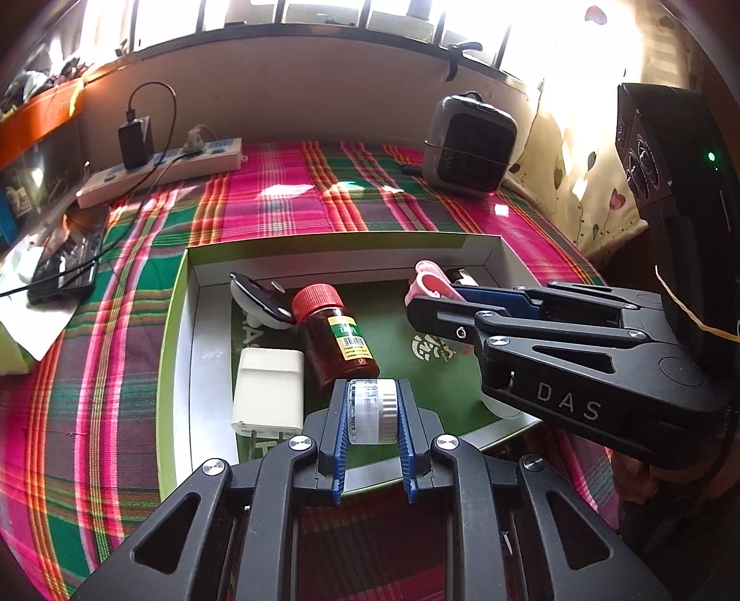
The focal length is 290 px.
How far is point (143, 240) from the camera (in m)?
0.195
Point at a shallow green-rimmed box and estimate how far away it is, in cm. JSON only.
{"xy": [201, 343], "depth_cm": 14.7}
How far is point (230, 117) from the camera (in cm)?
35.3
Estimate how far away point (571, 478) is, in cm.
12.8
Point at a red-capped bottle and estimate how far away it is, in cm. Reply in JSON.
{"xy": [337, 351], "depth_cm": 12.7}
